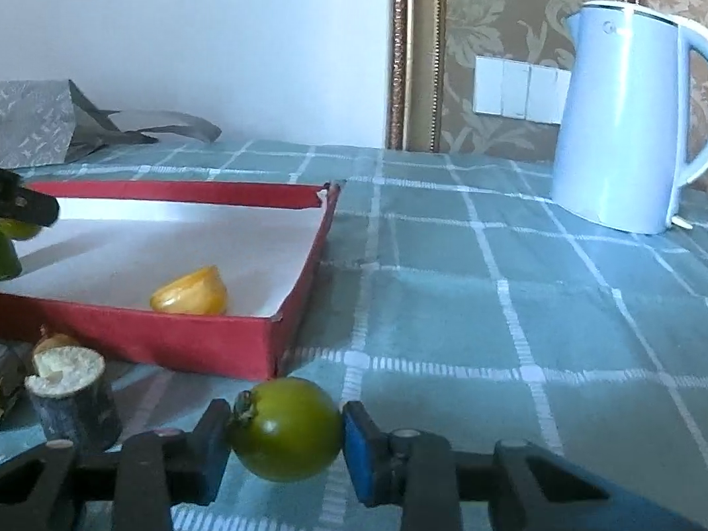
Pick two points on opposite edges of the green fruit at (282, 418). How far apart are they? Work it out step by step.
True size: about 2.9 cm
Edges: (273, 379), (298, 480)
Size in the image = sqrt((298 - 273)^2 + (480 - 379)^2) = 104 px
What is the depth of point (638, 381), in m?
0.21
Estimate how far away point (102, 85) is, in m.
0.84
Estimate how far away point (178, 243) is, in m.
0.36
